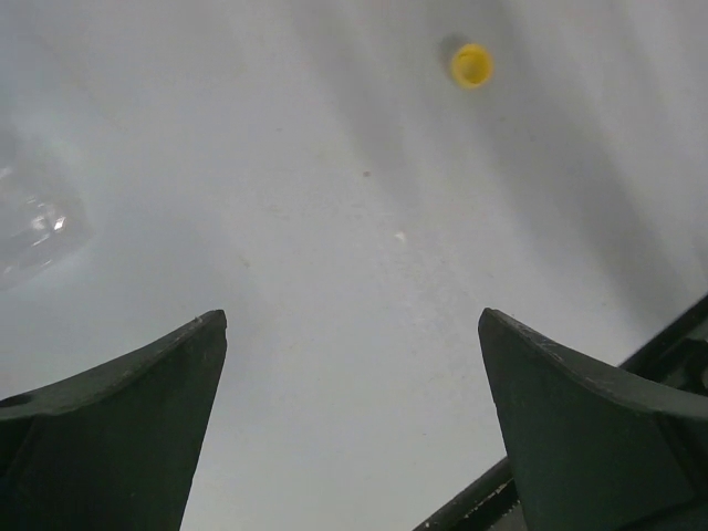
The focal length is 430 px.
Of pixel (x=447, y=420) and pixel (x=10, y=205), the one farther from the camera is pixel (x=447, y=420).
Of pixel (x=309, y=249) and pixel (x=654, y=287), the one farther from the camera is pixel (x=654, y=287).
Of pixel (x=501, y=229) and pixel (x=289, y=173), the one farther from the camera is pixel (x=501, y=229).
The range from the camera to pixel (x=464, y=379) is 334 millimeters.
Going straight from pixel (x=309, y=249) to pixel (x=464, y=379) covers 156 millimeters.
